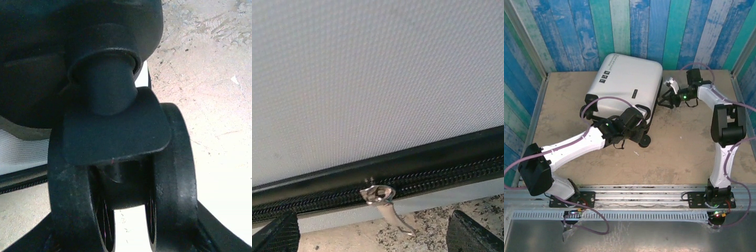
How far is the fingertip position from the black zipper at pixel (465, 171)? Tell me briefly. -> The separation between the fingertips and the black zipper at pixel (465, 171) measures 5.3 cm.
